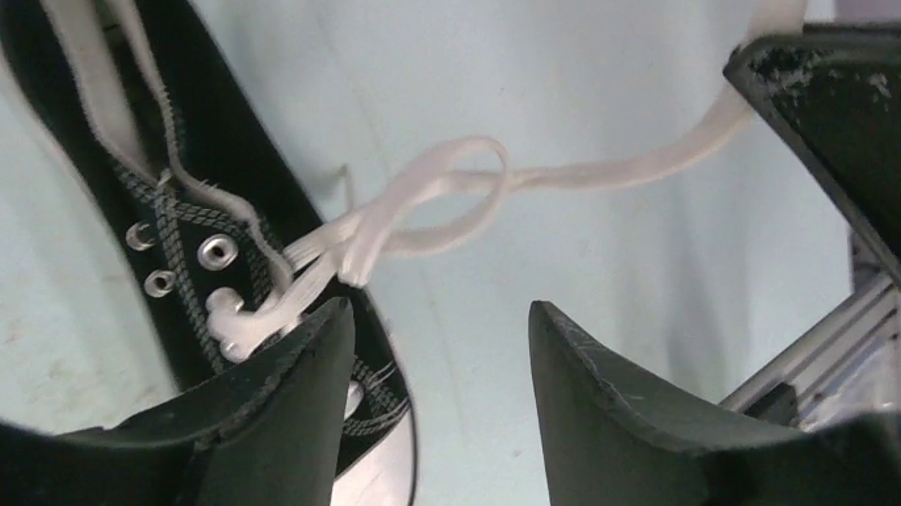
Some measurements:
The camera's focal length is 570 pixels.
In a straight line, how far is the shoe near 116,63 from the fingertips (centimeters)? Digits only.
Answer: 11.3
